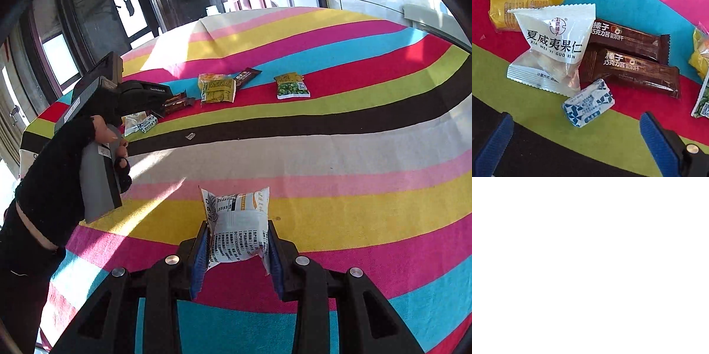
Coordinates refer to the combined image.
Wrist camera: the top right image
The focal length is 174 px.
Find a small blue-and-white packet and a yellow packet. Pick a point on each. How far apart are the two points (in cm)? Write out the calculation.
Small blue-and-white packet: pixel (588, 103), depth ≈ 11.8 cm
Yellow packet: pixel (506, 8), depth ≈ 12.5 cm
Difference across the image ≈ 9.6 cm
Depth difference = 12.5 − 11.8 = 0.7 cm
Total distance = √(difference across the image² + depth difference²) = √(9.6² + 0.7²) = 9.6 cm
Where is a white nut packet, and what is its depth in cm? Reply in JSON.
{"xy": [552, 49], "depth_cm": 12.2}
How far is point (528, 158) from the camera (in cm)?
10.6
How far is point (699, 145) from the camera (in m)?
0.121
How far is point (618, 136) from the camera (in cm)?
12.3
